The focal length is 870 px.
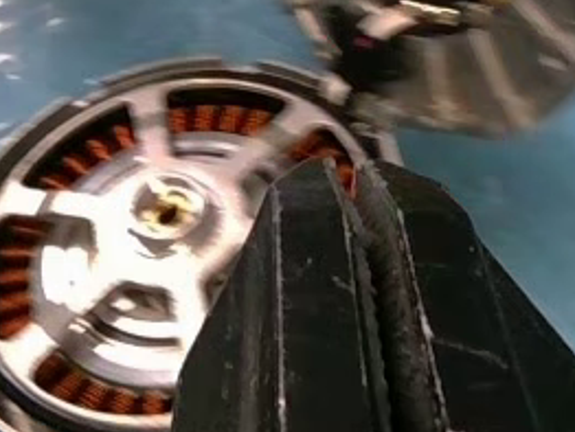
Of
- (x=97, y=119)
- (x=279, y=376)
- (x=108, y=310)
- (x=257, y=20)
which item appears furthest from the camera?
(x=257, y=20)

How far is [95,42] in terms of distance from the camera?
24.5cm

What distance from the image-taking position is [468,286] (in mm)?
75

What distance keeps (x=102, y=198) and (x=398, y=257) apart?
0.116 metres

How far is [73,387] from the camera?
0.524ft

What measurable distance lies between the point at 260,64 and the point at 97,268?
5.9 centimetres

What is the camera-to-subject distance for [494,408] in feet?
0.213

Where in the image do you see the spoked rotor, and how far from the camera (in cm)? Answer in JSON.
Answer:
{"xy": [130, 229], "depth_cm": 17.6}

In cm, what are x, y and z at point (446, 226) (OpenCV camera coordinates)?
(1.5, 0.1, 8.1)

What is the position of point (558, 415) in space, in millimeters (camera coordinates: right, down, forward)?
(20, 14, 67)

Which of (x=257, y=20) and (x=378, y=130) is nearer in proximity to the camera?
(x=378, y=130)

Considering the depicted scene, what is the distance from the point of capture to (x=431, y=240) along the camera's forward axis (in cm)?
7.9

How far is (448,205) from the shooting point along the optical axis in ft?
0.279

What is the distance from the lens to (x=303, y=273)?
0.075 m

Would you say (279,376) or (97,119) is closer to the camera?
(279,376)

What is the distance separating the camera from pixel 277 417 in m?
0.063

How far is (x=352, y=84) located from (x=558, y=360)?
0.118 m

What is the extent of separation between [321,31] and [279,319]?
12.5cm
